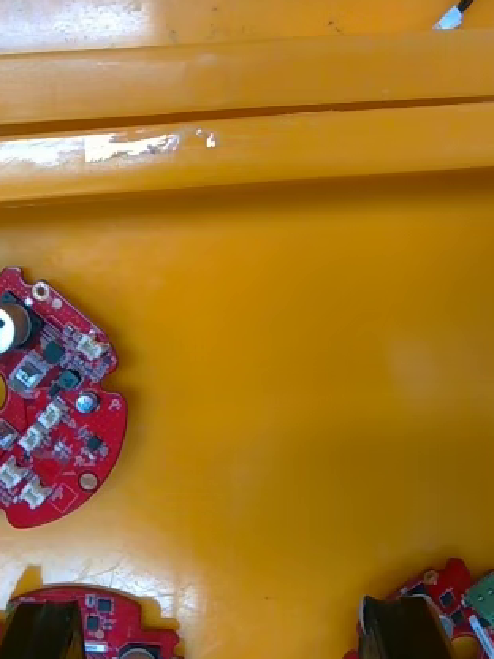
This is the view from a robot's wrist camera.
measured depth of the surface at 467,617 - 25.9 centimeters.
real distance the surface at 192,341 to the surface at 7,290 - 6.7 centimeters.
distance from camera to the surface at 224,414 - 23.4 centimeters.
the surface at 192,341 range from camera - 22.6 centimeters.
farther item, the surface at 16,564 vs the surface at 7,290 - The surface at 16,564.
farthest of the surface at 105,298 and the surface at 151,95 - The surface at 105,298.
